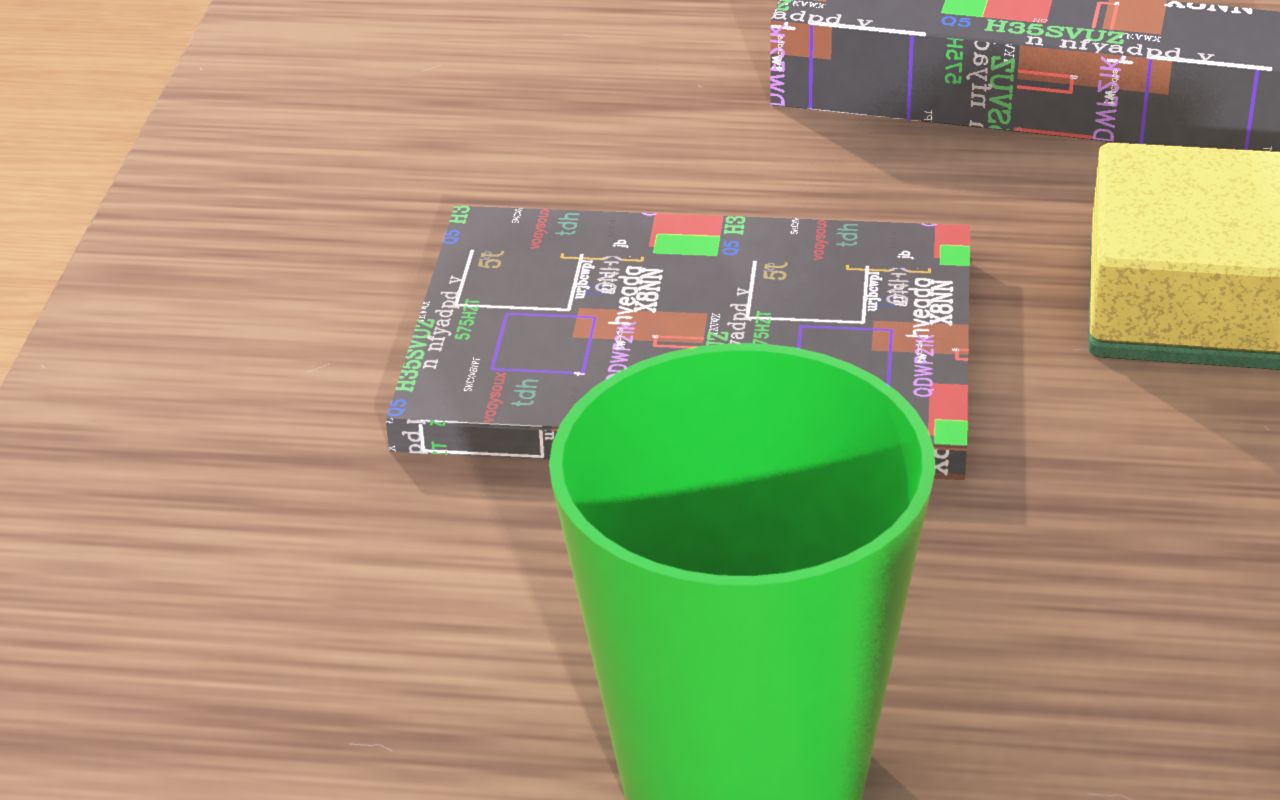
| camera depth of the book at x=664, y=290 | 0.802 meters. |
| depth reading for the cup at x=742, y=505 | 0.634 meters. |
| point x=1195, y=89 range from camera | 0.869 meters. |
